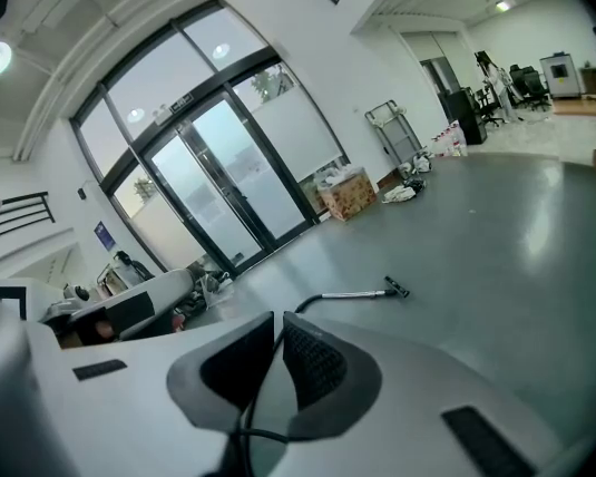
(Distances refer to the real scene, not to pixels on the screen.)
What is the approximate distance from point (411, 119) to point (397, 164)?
32.81 inches

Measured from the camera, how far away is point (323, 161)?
92.08 inches

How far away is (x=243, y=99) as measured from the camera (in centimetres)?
186.8

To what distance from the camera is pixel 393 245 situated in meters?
1.327

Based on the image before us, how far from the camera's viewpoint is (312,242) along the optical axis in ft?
7.184

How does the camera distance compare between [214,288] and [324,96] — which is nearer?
[324,96]

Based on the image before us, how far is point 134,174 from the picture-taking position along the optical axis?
6.052 ft

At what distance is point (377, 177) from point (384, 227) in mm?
1077

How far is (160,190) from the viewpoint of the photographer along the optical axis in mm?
1941

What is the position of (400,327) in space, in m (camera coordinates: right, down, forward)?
(0.552, 0.473, 0.798)

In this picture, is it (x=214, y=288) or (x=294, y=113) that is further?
(x=214, y=288)

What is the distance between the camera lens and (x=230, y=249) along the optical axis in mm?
2442

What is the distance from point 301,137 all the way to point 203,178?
1.500 meters

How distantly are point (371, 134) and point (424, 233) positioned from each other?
1.637m

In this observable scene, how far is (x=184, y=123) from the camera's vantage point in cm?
175.1

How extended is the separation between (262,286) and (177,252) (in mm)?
1580

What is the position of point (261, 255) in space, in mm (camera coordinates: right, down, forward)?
(-561, 269, 2562)

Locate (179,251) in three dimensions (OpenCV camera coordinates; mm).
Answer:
(-1861, 224, 2328)

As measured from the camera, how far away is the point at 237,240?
7.945 ft

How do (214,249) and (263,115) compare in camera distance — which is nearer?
(263,115)

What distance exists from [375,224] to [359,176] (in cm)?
70.4
